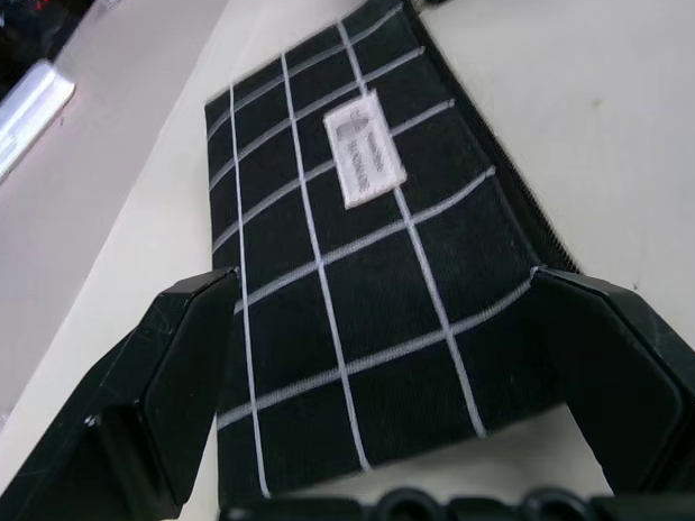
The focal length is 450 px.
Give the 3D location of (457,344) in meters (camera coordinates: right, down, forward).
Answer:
(0.029, 0.022, 0.115)

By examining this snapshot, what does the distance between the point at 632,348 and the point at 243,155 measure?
178mm

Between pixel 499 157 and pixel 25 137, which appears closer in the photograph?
pixel 499 157

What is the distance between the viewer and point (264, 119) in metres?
0.211

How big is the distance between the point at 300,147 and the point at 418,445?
4.99 inches

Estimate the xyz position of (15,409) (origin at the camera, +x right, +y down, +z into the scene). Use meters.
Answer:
(-0.184, 0.083, 0.241)

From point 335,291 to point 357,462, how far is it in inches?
2.01

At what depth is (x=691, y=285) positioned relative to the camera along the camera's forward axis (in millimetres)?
108

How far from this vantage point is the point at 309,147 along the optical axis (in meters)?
0.183

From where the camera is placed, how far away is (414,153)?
0.503 feet

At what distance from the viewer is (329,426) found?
12.3 centimetres

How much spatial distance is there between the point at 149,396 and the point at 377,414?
7.0 centimetres

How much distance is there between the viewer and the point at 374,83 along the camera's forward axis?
18.5cm

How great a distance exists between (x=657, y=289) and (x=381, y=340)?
0.239 feet

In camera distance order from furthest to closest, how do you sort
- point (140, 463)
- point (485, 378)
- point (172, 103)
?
point (172, 103) > point (485, 378) > point (140, 463)

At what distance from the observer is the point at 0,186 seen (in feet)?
1.616

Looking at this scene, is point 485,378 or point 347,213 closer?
point 485,378

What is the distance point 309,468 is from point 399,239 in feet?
0.236

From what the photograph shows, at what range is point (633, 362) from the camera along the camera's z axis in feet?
0.221

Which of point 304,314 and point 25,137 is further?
point 25,137

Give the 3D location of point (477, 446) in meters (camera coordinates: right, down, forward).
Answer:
(0.032, 0.046, 0.107)

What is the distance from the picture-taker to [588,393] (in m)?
0.080

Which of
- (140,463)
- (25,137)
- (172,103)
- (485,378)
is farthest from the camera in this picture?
(25,137)
